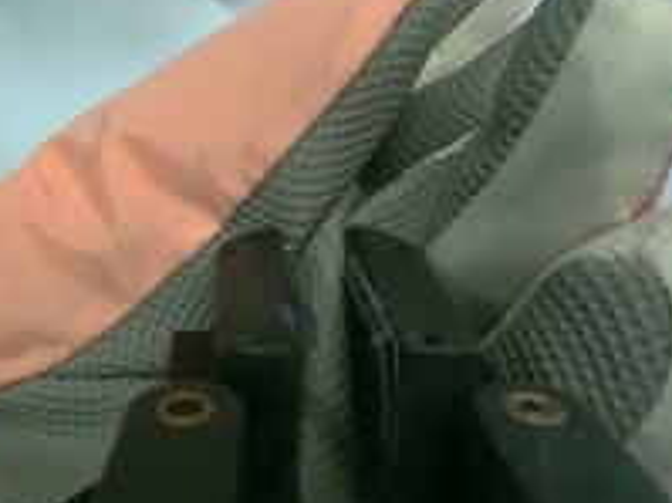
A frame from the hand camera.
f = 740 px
In the comparison between the surface at (86, 278) and the surface at (477, 194), the closer to the camera is the surface at (477, 194).
The surface at (217, 136) and the surface at (650, 413) sit about 3.4in from each other.
Seen from the camera, the surface at (650, 413) lies at a depth of 3.2in.
Measured from the camera, the surface at (217, 136) is 5.3in away.
A string stretched from the surface at (376, 339) to the surface at (552, 55) would measure 1.6in.
The depth at the surface at (376, 339) is 3.3in.
The estimated depth of the surface at (552, 55) from the camera is 3.6in.
The camera sees the surface at (508, 342) at a depth of 3.6in.
